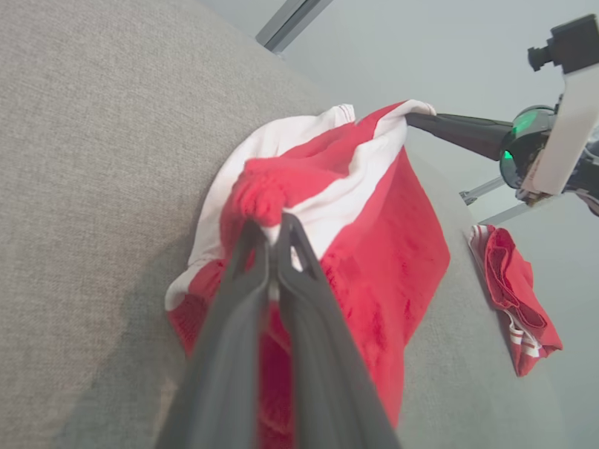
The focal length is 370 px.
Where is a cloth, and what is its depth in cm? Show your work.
Pixel: (508, 273)
Opposite edges: (491, 225), (539, 359)
Apparent size = sqrt((539 - 491)^2 + (359 - 225)^2) = 142 px
Real size ≈ 16.8 cm
Depth = focal length * real size / apparent size = 370 * 16.8 / 142 = 43.8 cm
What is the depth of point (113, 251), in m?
0.15
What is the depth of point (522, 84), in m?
0.89
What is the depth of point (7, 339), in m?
0.11
